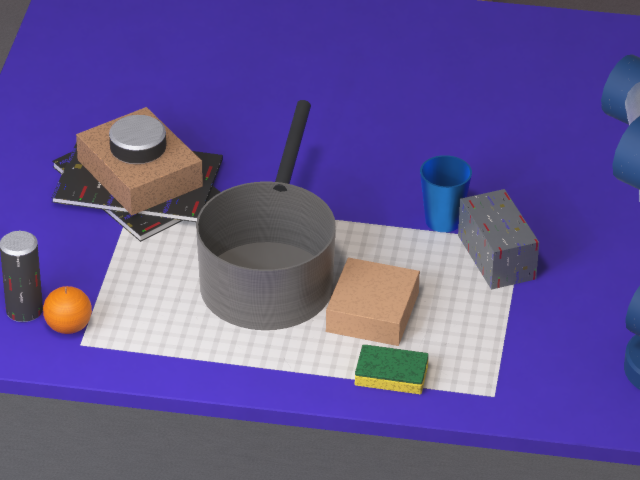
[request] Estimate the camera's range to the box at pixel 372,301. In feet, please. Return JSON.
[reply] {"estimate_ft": 11.7}
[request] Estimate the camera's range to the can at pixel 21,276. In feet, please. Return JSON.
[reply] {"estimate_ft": 11.6}
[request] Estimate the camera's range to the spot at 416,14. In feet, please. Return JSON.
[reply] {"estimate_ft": 13.7}
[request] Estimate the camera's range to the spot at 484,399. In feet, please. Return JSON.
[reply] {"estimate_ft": 11.4}
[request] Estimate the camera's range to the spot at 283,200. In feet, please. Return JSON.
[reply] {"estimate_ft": 12.0}
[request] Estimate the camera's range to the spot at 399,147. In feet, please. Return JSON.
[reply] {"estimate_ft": 12.8}
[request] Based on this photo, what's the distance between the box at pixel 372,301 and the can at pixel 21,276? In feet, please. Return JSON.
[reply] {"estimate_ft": 1.6}
